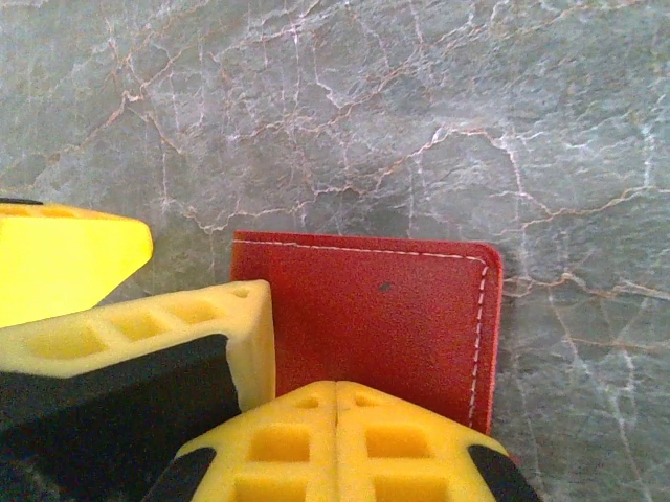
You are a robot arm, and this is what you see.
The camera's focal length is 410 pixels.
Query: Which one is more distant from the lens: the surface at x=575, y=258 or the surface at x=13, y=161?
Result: That's the surface at x=13, y=161.
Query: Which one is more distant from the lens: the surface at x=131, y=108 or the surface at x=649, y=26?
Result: That's the surface at x=131, y=108.
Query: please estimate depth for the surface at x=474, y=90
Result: Depth: 8.2 centimetres.
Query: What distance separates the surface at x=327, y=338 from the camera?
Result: The camera is 9.7 centimetres from the surface at x=327, y=338.
